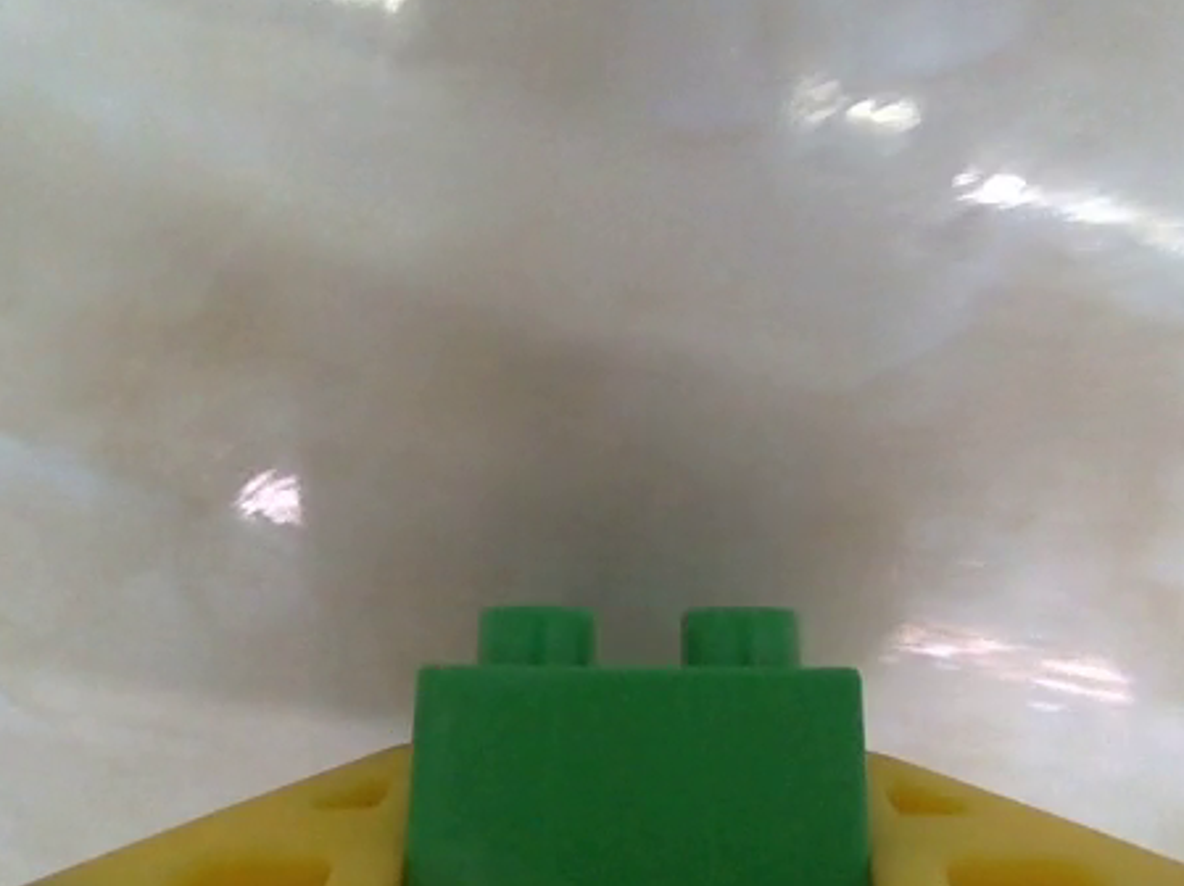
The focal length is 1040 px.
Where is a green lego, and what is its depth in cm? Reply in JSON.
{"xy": [636, 839], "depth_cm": 7.4}
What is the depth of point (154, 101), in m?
0.08
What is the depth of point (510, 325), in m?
0.09
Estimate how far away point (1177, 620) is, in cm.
10.2
